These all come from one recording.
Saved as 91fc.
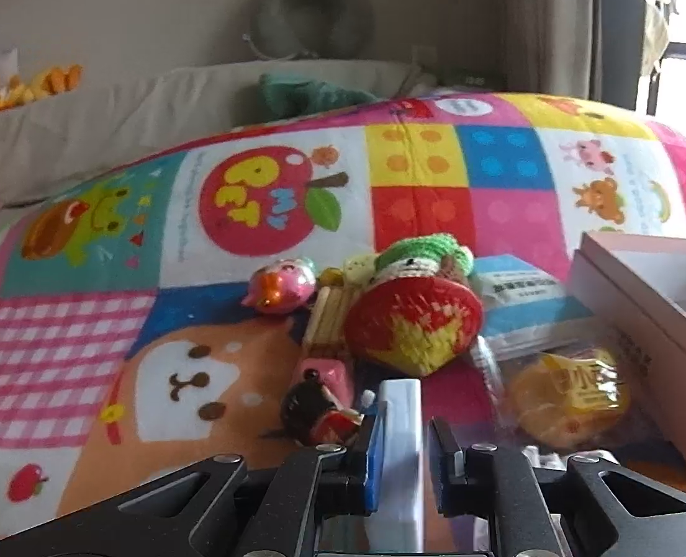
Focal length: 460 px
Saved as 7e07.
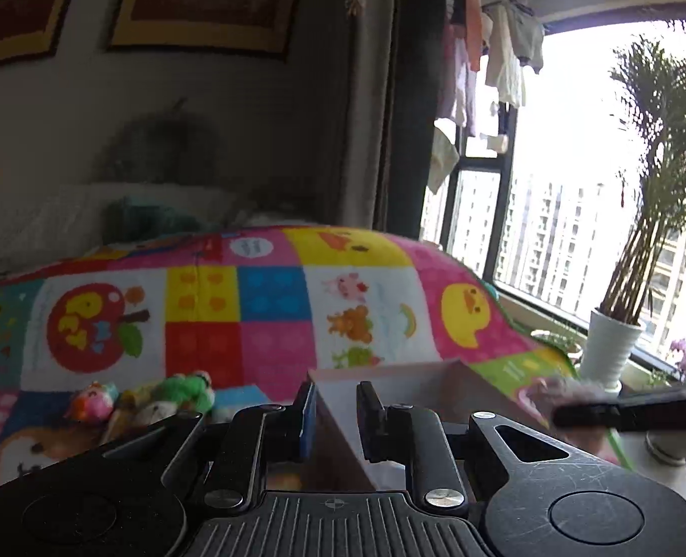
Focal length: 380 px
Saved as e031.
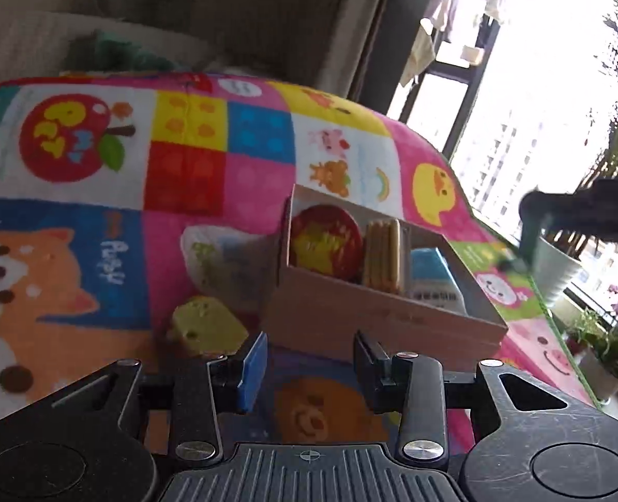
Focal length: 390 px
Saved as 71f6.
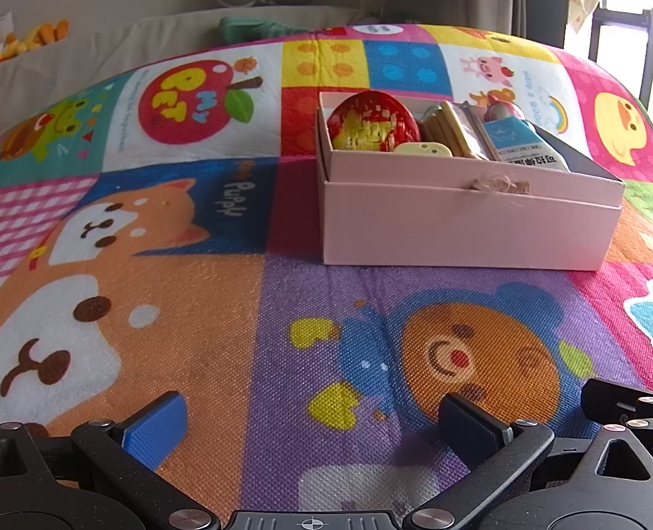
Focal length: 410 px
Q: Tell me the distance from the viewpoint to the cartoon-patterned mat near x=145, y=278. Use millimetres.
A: Approximately 221 millimetres
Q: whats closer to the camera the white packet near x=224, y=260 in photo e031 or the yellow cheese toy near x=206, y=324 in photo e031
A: The yellow cheese toy
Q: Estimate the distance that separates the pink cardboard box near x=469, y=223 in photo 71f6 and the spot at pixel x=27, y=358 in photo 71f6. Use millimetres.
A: Approximately 248 millimetres
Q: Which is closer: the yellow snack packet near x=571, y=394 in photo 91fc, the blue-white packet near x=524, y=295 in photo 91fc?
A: The yellow snack packet
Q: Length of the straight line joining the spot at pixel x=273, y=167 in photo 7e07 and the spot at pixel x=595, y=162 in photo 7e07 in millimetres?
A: Approximately 1941 millimetres
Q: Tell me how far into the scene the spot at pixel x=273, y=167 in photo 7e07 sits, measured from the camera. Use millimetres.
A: Approximately 1292 millimetres
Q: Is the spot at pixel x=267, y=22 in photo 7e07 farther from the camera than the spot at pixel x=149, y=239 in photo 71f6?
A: Yes
